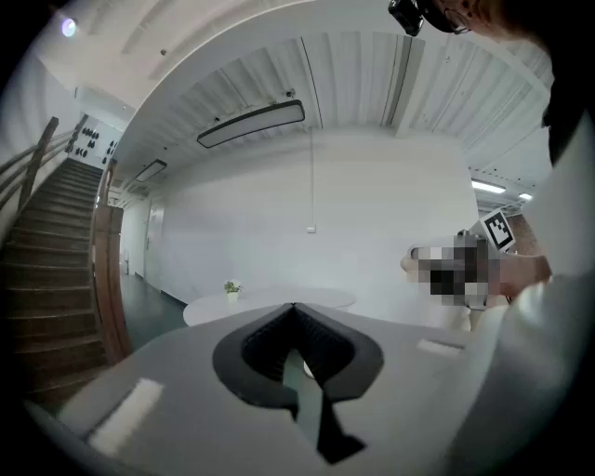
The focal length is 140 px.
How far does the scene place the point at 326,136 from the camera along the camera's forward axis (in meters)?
1.509

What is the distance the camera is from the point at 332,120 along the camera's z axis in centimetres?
140.5

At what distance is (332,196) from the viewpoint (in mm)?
1416

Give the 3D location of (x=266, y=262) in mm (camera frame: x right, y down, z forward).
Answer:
(-323, 305, 1543)

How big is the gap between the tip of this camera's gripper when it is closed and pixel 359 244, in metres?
1.333

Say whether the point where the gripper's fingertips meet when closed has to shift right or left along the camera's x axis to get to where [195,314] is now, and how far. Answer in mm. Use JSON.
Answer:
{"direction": "left", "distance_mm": 541}

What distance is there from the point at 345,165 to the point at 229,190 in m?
1.543

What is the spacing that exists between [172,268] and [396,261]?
11.033 ft

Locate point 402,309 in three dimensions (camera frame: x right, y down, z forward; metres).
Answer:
(1.049, 0.723, 1.086)

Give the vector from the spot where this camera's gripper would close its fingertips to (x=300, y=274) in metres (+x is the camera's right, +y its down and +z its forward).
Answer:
(0.051, 0.353, 1.310)

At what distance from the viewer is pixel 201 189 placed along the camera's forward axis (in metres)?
2.006

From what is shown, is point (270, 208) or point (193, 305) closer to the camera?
point (193, 305)

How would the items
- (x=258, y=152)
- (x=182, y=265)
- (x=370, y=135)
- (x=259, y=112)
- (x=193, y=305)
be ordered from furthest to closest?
(x=182, y=265) > (x=258, y=152) > (x=370, y=135) > (x=259, y=112) > (x=193, y=305)

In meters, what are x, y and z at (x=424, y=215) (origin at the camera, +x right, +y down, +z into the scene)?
(1.312, -0.207, 1.120)

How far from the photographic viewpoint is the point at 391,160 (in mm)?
1270

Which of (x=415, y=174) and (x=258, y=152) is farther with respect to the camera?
(x=258, y=152)

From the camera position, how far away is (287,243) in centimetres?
149.6

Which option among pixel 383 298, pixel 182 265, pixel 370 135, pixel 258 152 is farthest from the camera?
pixel 182 265

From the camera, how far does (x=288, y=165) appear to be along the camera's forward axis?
5.244 ft

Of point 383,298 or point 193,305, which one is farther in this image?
point 383,298

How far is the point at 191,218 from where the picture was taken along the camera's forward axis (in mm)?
2006

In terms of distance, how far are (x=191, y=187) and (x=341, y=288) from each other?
282.0 centimetres

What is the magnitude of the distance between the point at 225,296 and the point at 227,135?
5.080 feet

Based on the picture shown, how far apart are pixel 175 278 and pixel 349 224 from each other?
2.910m

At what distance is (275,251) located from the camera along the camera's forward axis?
1524mm

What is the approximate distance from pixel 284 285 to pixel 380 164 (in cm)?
170.6

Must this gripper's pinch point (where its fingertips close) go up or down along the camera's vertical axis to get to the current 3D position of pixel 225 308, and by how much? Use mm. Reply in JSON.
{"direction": "down", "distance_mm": 387}
